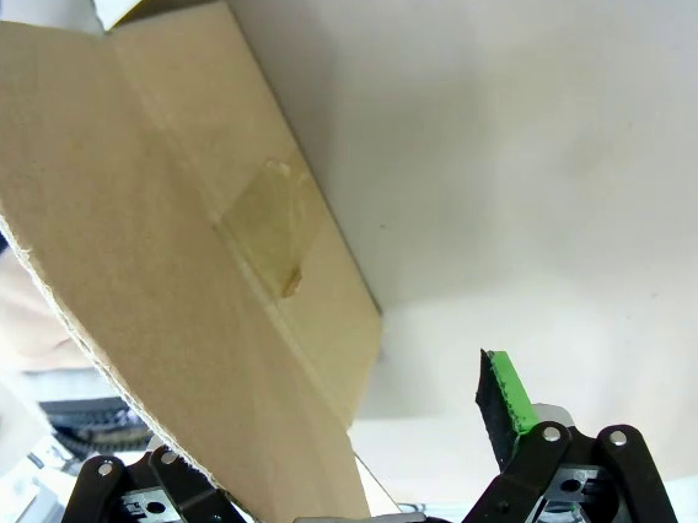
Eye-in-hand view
Operator: I need to know which of the spot at (489, 198) and the spot at (191, 96) is farther from the camera.
Robot: the spot at (489, 198)
Operator: Please tell me the depth of the spot at (648, 140) as seen from the camera.
Robot: 0.207 meters
Operator: does the spot at (329, 292) sit further than 0.6 meters away from the lens
True or false?
Robot: false
Operator: What distance separates the spot at (607, 108) from the camera?
Robot: 0.205 meters
